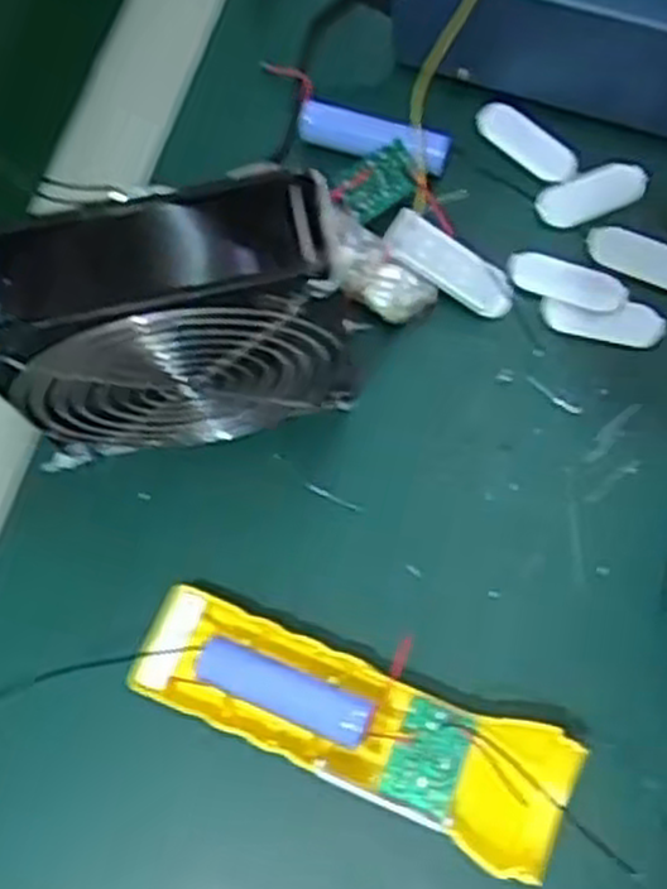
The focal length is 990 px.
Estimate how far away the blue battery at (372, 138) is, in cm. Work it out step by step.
Endpoints: (298, 117), (447, 158)
Real size ≈ 7.1 cm
Apparent size = √((447 − 298)² + (158 − 117)²) = 155 px
Distance from the camera = focal length × real size ÷ apparent size = 990 × 7.1 ÷ 155 = 45.3 cm
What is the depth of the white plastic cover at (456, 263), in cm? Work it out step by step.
Endpoints: (390, 225), (510, 309)
Real size ≈ 6.4 cm
Apparent size = √((510 − 390)² + (309 − 225)²) = 146 px
Distance from the camera = focal length × real size ÷ apparent size = 990 × 6.4 ÷ 146 = 43.4 cm
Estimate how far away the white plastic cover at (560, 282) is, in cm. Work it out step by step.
Endpoints: (506, 264), (628, 301)
Real size ≈ 5.6 cm
Apparent size = √((628 − 506)² + (301 − 264)²) = 127 px
Distance from the camera = focal length × real size ÷ apparent size = 990 × 5.6 ÷ 127 = 43.7 cm
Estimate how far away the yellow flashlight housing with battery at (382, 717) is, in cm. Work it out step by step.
Endpoints: (142, 652), (563, 815)
Real size ≈ 16.7 cm
Apparent size = √((563 − 142)² + (815 − 652)²) = 451 px
Distance from the camera = focal length × real size ÷ apparent size = 990 × 16.7 ÷ 451 = 36.7 cm
